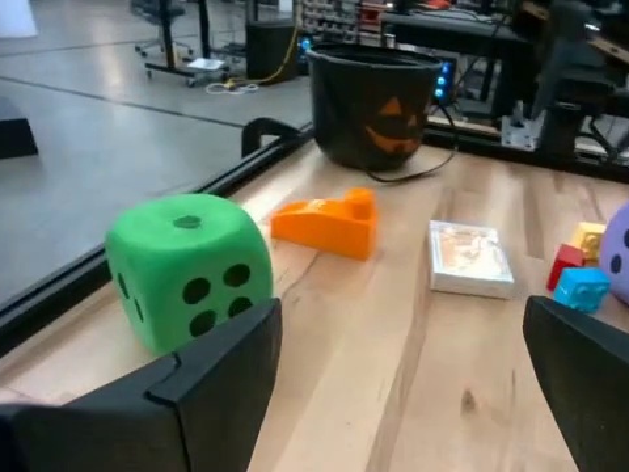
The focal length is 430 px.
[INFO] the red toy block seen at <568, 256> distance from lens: 363 mm.
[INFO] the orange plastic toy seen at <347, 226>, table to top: 50 mm.
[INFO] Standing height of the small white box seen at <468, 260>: 19 mm.
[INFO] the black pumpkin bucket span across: 141 mm.
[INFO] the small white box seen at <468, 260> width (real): 67 mm.
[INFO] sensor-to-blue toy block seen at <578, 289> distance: 333 mm.
